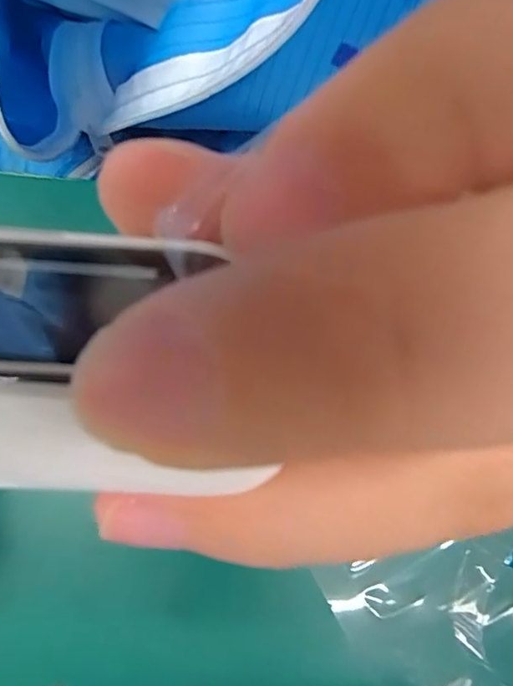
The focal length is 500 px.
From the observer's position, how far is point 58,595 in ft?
0.642

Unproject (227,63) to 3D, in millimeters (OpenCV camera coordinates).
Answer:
(-9, -91, 170)

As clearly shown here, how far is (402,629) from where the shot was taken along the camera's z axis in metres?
0.174

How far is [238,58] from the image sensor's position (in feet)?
0.537

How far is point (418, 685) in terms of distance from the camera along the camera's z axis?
0.164 m

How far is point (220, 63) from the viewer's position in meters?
0.173

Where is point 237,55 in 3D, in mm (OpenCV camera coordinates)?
(-5, -91, 165)

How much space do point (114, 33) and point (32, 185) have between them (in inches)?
3.07

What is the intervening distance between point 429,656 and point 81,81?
0.274 meters

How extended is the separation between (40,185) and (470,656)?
247 mm

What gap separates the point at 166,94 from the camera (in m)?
0.189

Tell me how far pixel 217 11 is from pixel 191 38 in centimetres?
1.3

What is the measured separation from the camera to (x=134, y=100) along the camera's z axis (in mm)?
203

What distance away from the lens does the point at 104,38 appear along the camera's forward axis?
0.231 m

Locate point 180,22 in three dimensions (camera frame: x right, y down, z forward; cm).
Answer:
(-2.6, -11.2, 18.4)

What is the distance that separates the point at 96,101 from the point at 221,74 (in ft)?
0.295

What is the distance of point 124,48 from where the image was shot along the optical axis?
0.230m
